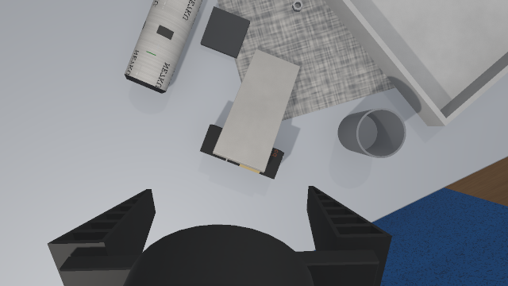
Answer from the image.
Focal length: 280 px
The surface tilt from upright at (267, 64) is 68°.
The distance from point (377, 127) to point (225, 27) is 24.7 cm.
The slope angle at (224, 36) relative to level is 0°.
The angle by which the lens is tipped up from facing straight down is 3°.
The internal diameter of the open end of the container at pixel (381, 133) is 5.4 cm.
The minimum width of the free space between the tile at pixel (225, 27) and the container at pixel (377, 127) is 16.9 cm.
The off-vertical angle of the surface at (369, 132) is 90°.
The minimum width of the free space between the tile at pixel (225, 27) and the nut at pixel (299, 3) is 6.1 cm.
